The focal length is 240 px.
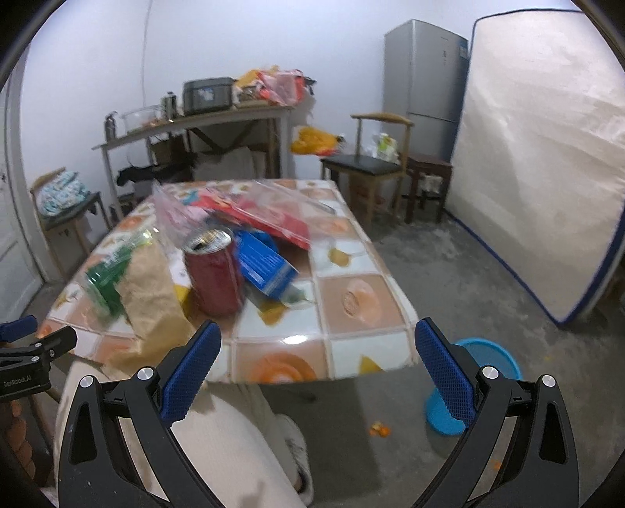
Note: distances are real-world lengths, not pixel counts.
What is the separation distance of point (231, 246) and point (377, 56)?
8.185ft

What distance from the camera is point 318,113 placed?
201.3 centimetres

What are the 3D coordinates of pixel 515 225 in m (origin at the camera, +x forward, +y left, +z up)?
(1.041, -1.128, 0.189)

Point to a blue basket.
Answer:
(444, 417)

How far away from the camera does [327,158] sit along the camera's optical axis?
1304mm

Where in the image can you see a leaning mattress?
(547, 156)

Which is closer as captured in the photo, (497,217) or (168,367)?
(168,367)

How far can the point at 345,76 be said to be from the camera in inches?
70.82

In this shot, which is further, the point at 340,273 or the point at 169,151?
the point at 169,151

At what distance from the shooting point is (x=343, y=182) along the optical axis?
5.350 ft

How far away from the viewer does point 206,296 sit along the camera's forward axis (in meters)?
0.230

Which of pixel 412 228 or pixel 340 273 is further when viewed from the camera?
pixel 412 228

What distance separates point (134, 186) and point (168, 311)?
4.748 feet

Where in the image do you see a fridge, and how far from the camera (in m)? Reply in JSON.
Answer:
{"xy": [426, 74], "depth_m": 1.327}

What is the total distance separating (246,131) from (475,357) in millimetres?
2053

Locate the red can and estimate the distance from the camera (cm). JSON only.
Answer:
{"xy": [215, 274], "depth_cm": 22.1}

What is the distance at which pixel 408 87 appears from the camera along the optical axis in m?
1.421

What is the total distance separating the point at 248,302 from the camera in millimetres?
278

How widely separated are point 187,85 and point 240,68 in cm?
129.9

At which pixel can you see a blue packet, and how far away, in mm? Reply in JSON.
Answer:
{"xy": [266, 266], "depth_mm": 273}

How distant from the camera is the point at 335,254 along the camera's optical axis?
363mm

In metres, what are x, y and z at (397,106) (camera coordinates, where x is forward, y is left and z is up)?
(1.659, -0.654, 1.271)
